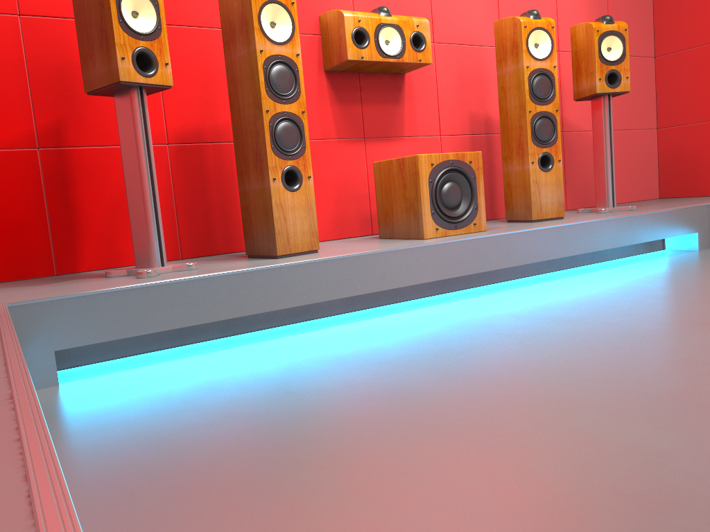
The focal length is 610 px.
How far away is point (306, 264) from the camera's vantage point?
213 centimetres

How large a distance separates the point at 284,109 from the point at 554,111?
4.90 ft

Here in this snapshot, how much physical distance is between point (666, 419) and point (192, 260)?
76.9 inches

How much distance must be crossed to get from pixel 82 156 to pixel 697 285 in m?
2.48

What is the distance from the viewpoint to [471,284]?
110 inches

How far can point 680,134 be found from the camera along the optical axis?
4.28 metres

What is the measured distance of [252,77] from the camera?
2.27 meters

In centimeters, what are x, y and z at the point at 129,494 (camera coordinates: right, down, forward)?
(-37, 38, 102)

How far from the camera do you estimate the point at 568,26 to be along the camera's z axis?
12.8 feet

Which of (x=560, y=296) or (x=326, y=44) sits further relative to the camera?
(x=326, y=44)

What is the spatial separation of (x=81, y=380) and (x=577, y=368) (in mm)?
1361

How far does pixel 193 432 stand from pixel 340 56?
6.84 feet

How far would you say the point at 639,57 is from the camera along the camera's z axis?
14.0ft

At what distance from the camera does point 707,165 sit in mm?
4153

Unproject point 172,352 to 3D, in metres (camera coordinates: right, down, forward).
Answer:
(-0.60, 0.29, 2.03)

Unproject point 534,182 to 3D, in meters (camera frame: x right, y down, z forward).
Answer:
(0.90, -0.42, 3.08)

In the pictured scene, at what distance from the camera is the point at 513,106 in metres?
3.12

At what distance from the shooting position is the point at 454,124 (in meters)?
3.45

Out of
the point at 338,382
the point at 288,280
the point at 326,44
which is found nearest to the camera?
the point at 338,382

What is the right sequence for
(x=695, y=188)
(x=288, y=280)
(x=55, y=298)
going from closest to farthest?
(x=55, y=298) < (x=288, y=280) < (x=695, y=188)

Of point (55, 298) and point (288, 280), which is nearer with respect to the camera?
point (55, 298)

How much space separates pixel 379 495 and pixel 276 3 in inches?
75.3
